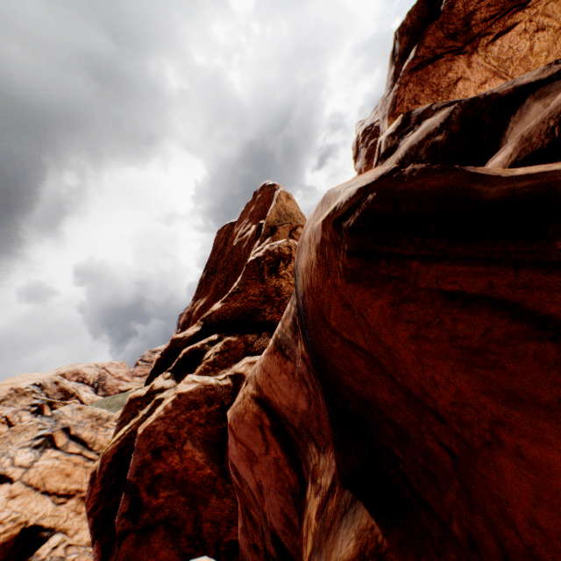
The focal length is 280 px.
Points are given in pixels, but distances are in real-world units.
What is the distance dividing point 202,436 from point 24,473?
23.1m

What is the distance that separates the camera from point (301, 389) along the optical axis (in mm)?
5723

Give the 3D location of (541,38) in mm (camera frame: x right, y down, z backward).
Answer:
(17185, -15972, -18484)

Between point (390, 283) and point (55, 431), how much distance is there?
3487cm

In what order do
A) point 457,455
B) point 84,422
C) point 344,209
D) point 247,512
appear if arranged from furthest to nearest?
point 84,422 > point 247,512 > point 344,209 > point 457,455

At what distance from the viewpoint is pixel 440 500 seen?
247cm

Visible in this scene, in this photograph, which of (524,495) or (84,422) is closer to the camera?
(524,495)

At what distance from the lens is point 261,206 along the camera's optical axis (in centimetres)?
2247

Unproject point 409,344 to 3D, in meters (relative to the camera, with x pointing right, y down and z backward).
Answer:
(1.15, 0.57, -2.49)

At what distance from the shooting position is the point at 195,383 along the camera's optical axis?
35.9ft

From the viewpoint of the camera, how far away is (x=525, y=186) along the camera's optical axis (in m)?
2.56

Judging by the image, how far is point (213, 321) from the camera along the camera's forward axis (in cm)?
1578

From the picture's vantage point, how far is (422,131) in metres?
6.79

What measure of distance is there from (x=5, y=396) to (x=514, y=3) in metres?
97.7

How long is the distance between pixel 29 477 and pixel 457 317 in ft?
106

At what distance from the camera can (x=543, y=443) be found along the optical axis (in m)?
1.78

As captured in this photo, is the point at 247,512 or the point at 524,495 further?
the point at 247,512

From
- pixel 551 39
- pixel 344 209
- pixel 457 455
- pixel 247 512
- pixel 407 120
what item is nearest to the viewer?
pixel 457 455

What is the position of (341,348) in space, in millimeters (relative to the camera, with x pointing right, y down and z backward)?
(788, 878, -3627)

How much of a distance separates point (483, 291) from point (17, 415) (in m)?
83.1

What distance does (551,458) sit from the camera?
5.73 ft

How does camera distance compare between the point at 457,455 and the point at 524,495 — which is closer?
the point at 524,495

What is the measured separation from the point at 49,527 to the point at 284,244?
2581 centimetres
